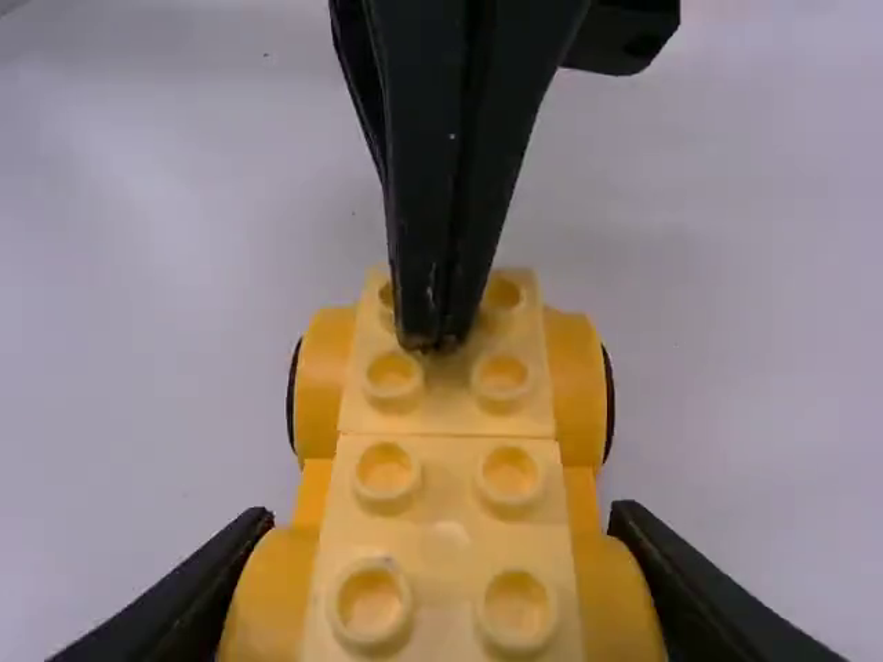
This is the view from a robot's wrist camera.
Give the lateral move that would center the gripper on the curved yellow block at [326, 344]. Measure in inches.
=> left by 0.8 inches
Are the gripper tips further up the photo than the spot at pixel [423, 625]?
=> yes
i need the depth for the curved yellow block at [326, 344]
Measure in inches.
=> 3.8 inches
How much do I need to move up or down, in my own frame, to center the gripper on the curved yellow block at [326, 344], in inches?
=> up by 1.2 inches
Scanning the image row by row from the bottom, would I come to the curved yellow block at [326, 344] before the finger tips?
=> no
